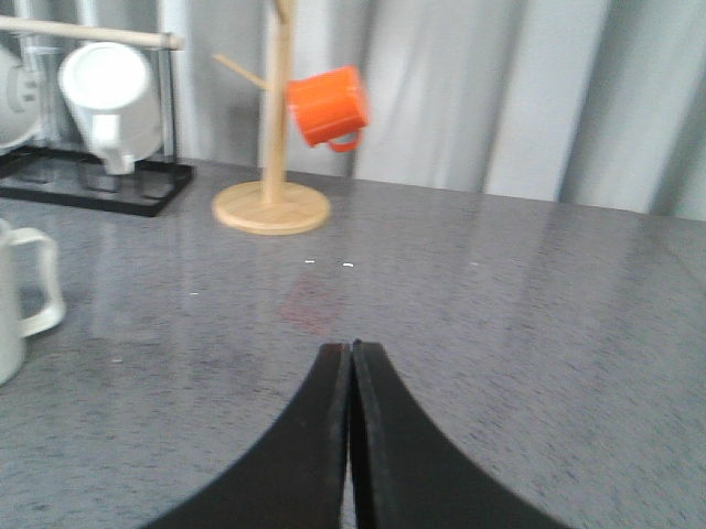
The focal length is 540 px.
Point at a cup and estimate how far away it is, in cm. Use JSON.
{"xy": [327, 101], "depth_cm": 55.2}
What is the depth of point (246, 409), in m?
0.36
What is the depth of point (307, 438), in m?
0.08
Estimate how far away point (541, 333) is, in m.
0.46
